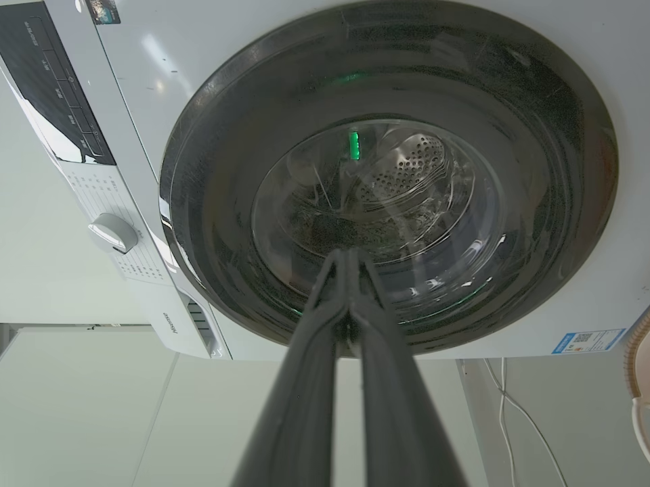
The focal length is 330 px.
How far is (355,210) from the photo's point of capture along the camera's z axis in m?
0.450

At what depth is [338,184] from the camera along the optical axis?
1.389 feet

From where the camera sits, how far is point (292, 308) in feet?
1.528

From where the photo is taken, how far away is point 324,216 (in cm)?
45.6
